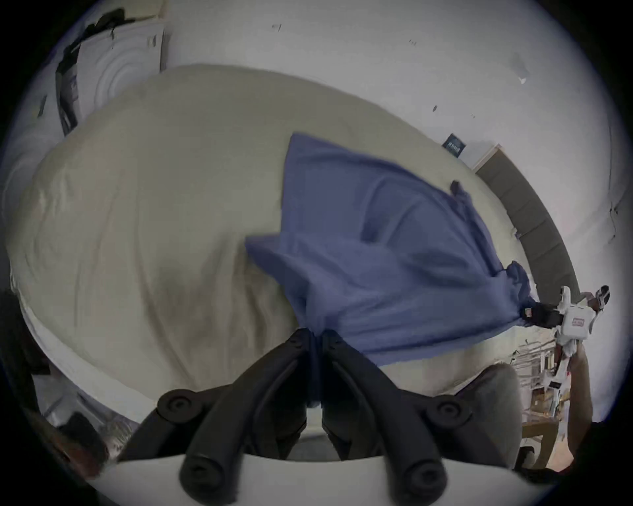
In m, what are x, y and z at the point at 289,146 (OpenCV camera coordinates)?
(-0.040, -0.156, 0.243)

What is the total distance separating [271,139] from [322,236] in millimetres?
179

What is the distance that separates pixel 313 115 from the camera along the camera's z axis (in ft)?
1.125

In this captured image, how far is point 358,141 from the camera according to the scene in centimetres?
34.1

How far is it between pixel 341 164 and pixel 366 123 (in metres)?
0.329

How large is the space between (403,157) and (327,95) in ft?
1.325

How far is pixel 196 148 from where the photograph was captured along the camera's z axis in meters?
0.190

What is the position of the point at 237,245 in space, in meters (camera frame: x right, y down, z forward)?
(-0.074, -0.008, 0.165)

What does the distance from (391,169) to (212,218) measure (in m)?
0.306

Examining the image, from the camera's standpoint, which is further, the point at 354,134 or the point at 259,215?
the point at 354,134

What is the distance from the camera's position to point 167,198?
0.495 ft

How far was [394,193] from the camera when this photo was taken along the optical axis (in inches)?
10.97

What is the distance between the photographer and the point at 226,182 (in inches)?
7.25

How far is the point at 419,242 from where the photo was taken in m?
0.254

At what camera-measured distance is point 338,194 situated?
0.762 ft

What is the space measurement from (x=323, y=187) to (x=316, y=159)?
0.053 m

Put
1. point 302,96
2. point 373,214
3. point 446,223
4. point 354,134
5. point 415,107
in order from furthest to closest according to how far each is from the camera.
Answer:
point 415,107 → point 302,96 → point 354,134 → point 446,223 → point 373,214

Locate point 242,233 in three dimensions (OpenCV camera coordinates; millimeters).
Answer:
(-71, -19, 170)

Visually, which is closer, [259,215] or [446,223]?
[259,215]

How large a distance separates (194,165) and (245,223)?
0.108m

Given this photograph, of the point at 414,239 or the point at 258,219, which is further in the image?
the point at 414,239

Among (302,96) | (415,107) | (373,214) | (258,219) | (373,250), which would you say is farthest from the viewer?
(415,107)

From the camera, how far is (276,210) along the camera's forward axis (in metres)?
0.190
